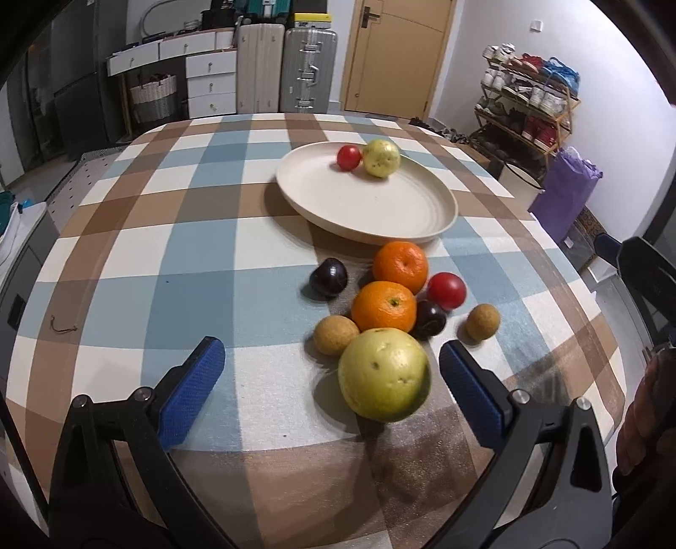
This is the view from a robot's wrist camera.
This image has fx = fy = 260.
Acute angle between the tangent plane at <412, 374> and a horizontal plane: 21 degrees
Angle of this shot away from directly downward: 41 degrees
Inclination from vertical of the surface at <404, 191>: 88 degrees
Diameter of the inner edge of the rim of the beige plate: 0.18 metres
